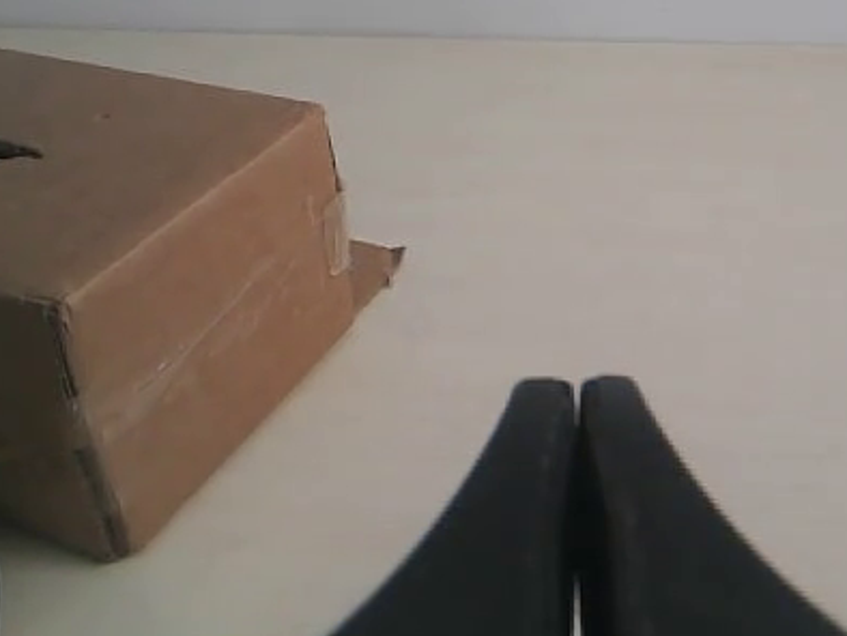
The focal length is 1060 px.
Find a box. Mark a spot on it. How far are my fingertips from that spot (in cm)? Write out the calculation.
Where the fingertips would meet: pixel (580, 459), depth ≈ 12.0 cm
Box: pixel (99, 280), depth ≈ 30.5 cm
Forward = object depth - fingertip depth = 30.5 - 12.0 = 18.5 cm
Right of the fingertips ≈ -13.5 cm
Down from the fingertips ≈ 0.0 cm
Straight-line distance = √(forward² + right² + down²) = √(18.5² + (-13.5)² + 0.0²) = 22.9 cm
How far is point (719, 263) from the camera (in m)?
0.480
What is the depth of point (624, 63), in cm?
66.9
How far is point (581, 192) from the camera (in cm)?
53.5
